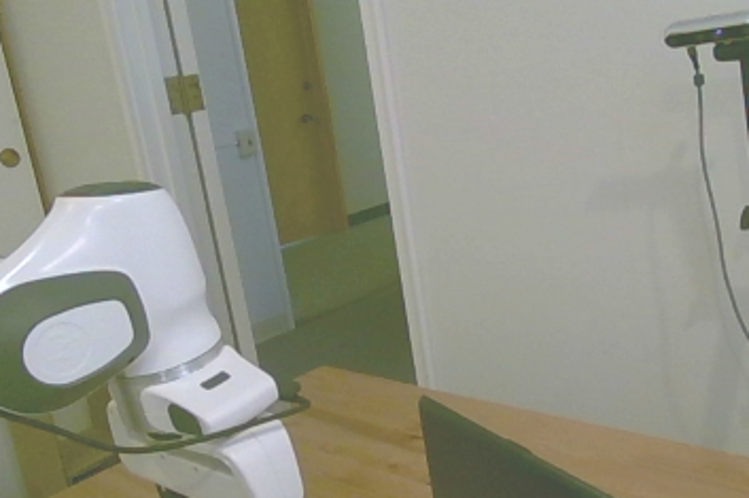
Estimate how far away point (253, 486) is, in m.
0.59
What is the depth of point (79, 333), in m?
0.52
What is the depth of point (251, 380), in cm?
60.5
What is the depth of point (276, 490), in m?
0.60
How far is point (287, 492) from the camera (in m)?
0.60
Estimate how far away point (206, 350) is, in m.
0.61
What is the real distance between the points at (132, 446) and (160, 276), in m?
0.19
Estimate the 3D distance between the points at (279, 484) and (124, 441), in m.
0.18
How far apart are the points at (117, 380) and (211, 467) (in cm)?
9.3
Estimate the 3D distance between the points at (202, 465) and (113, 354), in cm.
13.0
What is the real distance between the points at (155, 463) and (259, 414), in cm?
13.1
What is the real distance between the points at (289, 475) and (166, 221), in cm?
20.2
